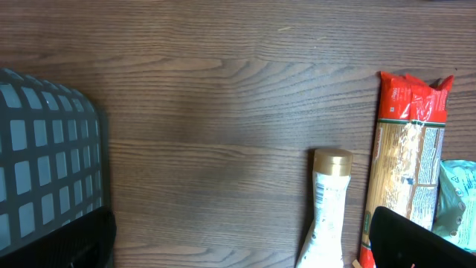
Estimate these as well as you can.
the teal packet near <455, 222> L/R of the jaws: right
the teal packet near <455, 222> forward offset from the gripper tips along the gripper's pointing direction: 6.6 inches
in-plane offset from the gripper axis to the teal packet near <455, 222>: 11.5 inches right, then 6.9 inches down
